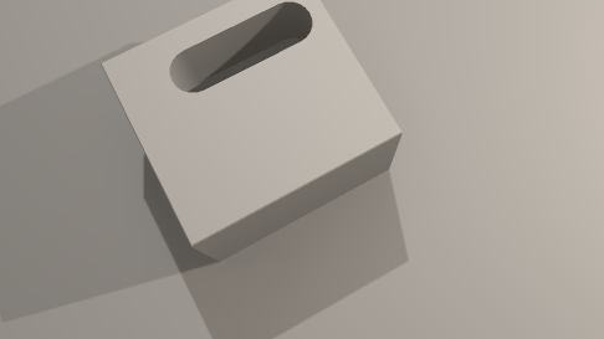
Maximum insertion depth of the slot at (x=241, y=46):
1.3 inches
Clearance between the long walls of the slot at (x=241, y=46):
0.8 inches
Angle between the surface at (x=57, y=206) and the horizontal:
0°
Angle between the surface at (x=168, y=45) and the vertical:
90°
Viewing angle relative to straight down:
15°
